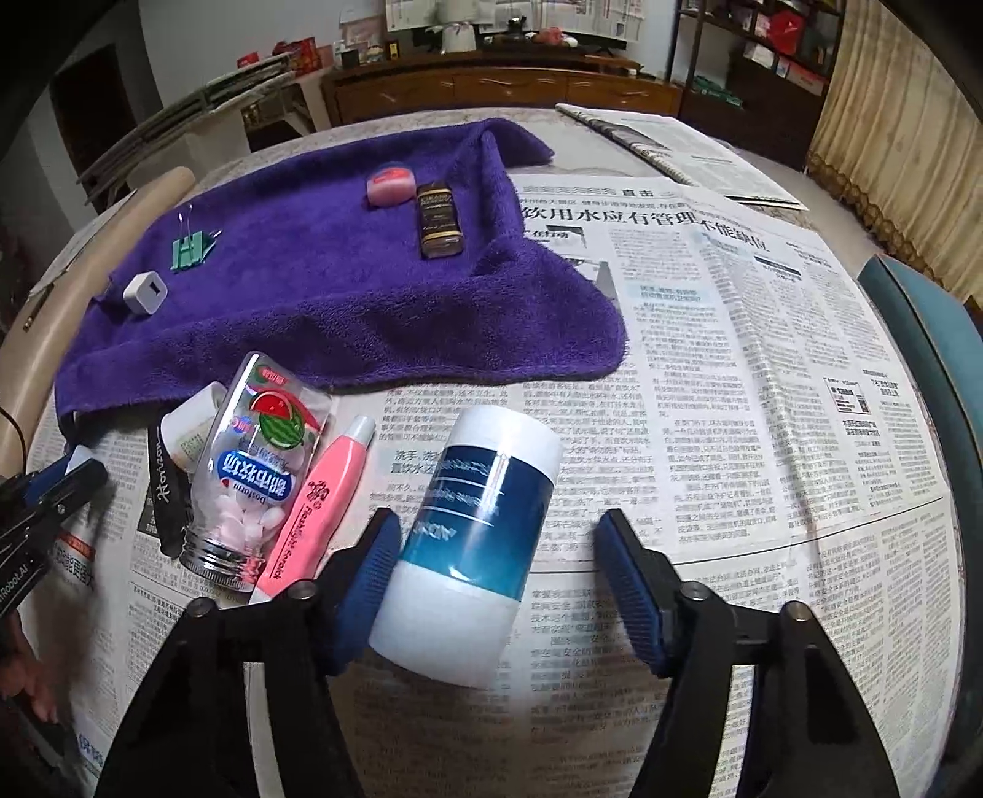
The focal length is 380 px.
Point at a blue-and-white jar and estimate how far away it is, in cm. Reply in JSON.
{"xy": [473, 541], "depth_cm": 9.1}
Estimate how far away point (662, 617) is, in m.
0.07
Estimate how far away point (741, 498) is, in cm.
12.3
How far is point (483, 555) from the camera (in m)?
0.09
